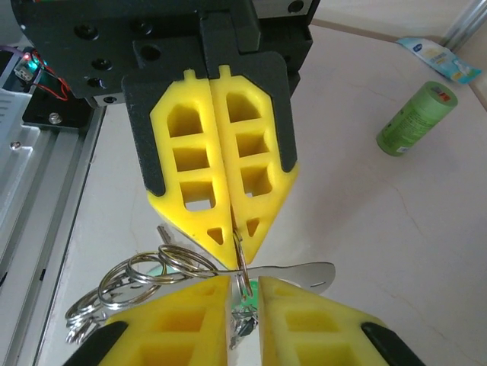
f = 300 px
Does the green cylinder surpass 2 cm in width?
[A] No
[B] Yes
B

What depth does the camera see the green cylinder at?
[A] 93.2 cm
[B] 37.9 cm
[C] 59.4 cm
[D] 24.1 cm
B

